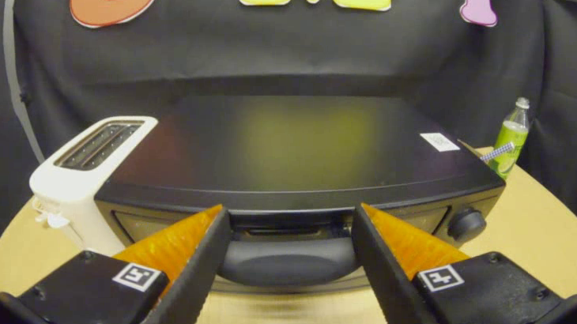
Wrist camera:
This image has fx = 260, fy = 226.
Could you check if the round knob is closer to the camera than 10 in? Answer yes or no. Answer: yes
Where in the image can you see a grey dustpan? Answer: not visible
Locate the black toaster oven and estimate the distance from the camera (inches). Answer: <296, 154>, 7.9 in
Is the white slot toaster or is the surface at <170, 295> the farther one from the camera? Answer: white slot toaster
